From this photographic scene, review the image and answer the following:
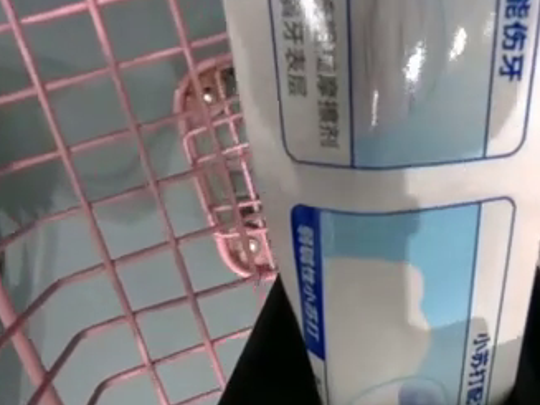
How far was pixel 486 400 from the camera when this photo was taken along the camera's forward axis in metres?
0.069

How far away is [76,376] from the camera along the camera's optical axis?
3.014ft

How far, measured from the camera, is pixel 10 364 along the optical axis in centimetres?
93.0

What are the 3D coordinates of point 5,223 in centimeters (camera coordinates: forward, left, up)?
(87.6, 38.8, -3.6)

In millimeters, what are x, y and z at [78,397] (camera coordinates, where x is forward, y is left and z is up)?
(928, 311, -325)

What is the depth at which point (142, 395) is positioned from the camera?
924 millimetres

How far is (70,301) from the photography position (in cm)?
90.6

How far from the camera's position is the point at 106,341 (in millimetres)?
894

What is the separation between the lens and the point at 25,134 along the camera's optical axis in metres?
0.799

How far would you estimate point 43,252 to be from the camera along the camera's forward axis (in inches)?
35.04

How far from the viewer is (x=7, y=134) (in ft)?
2.619
